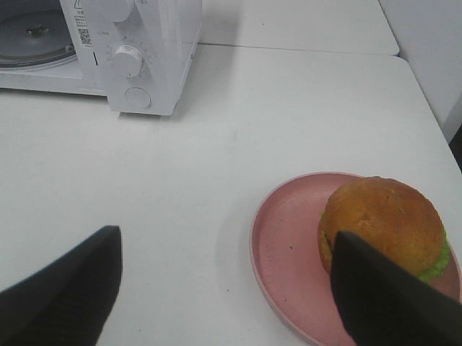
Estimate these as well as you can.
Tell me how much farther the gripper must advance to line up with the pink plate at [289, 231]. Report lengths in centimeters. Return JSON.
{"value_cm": 24.7}
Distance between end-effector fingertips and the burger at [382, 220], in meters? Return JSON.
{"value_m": 0.221}
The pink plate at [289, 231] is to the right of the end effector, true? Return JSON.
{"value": true}
